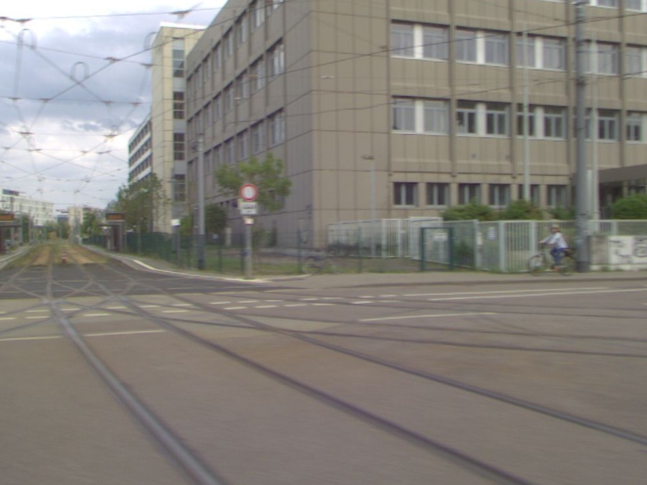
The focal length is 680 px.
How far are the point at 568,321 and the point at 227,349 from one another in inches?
241

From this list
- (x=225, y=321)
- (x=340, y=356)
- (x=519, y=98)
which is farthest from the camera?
(x=519, y=98)

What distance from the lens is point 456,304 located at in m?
15.1

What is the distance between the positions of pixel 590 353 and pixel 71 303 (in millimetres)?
11594

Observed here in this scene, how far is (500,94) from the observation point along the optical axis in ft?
152

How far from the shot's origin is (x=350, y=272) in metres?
26.2

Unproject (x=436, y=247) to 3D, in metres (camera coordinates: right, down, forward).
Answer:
(4.96, 0.21, 30.52)

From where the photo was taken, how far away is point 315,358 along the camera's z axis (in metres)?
8.36

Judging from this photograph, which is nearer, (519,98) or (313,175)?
(313,175)

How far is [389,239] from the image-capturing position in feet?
118

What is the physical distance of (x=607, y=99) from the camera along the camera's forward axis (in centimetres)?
4989

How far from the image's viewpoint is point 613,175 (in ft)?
149

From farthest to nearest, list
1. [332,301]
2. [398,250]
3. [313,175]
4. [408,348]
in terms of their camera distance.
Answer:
1. [313,175]
2. [398,250]
3. [332,301]
4. [408,348]

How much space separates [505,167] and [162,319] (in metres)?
37.6

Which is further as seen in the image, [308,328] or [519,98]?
[519,98]

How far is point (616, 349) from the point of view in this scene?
9.19 meters

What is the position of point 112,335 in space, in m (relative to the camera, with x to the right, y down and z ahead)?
(-3.30, 1.39, 10.47)

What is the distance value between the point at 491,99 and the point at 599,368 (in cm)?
4063

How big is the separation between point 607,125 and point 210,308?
43.4 m

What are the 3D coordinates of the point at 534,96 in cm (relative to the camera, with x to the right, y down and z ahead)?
(1422, -950, 4742)

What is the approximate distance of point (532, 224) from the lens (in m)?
26.7

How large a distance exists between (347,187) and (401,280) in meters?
20.6

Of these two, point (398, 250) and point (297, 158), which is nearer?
point (398, 250)
